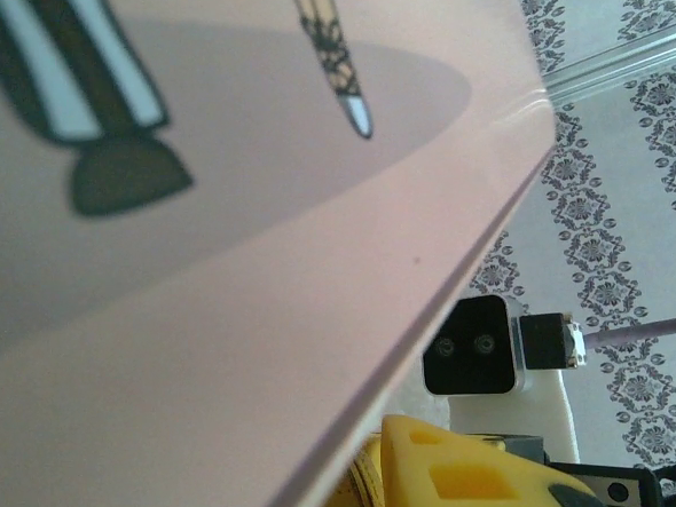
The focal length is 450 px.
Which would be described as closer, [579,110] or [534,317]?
[534,317]

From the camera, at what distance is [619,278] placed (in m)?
0.57

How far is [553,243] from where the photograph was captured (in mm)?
617

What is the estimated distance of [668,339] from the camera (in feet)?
1.77

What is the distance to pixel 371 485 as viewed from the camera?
10.4cm

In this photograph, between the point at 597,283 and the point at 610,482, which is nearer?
the point at 610,482

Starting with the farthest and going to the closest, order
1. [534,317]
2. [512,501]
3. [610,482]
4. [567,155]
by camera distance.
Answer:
[567,155] → [534,317] → [610,482] → [512,501]

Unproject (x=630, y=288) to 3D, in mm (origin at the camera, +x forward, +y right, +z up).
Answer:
(567, 371, -45)

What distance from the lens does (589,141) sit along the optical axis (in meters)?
0.62

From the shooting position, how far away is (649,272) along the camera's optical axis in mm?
562

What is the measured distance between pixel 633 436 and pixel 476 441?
0.60m

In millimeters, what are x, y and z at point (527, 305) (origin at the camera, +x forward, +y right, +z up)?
(616, 260, -71)

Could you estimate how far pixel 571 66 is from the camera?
62.4 cm

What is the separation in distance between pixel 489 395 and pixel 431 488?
144 mm

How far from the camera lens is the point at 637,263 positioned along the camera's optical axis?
1.869ft

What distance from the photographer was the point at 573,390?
22.43 inches

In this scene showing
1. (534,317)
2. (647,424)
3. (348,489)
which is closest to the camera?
(348,489)

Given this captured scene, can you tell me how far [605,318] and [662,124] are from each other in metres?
0.27

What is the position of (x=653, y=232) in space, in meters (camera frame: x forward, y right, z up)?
(0.569, 0.401, 0.026)

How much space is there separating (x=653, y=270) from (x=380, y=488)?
1.963ft

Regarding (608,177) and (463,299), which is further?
(608,177)

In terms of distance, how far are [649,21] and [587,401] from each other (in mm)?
484

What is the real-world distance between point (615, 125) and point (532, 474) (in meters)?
0.69
